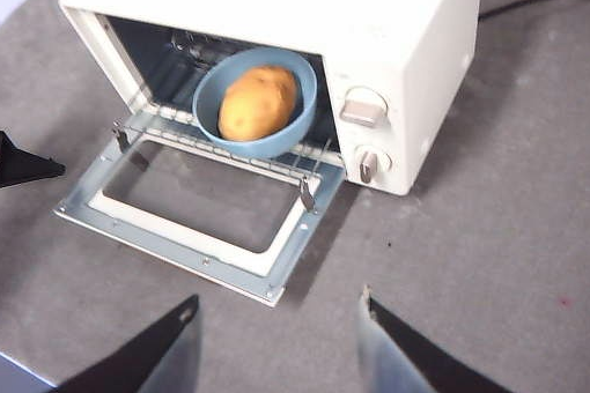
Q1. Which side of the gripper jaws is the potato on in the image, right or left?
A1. left

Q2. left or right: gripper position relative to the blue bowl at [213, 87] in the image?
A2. right

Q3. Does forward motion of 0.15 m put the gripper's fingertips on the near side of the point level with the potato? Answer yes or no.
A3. yes

